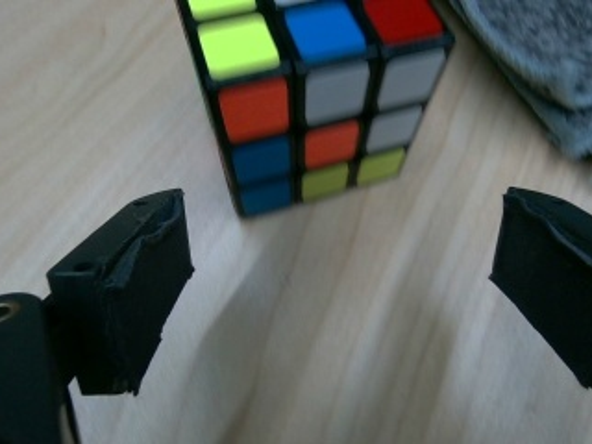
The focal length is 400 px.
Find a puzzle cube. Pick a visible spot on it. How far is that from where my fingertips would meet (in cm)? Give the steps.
Where the fingertips would meet: at (350, 248), depth ≈ 11.4 cm
Puzzle cube: at (317, 91), depth ≈ 9.0 cm
Ahead = object depth - fingertip depth = 9.0 - 11.4 = -2.4 cm
Right of the fingertips ≈ -0.9 cm
Down from the fingertips ≈ -3.7 cm
Straight-line distance = √(ahead² + right² + down²) = √((-2.4)² + (-0.9)² + (-3.7)²) = 4.5 cm
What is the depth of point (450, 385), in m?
0.112
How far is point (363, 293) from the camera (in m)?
0.122
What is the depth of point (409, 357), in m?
0.114
